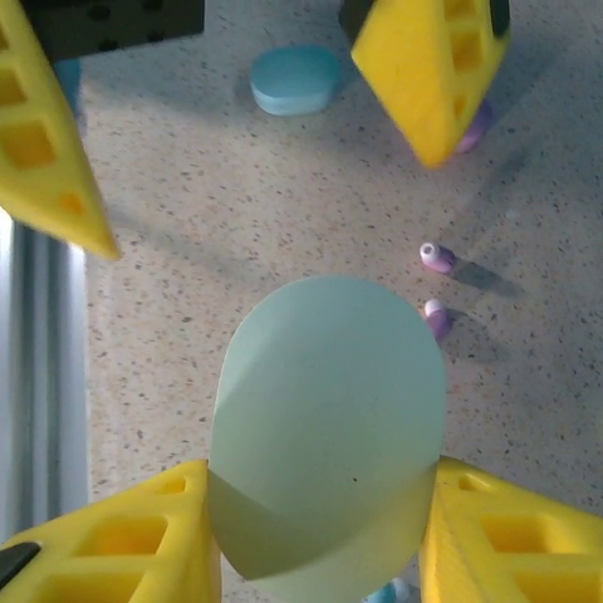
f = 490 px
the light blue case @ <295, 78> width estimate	6.0 cm
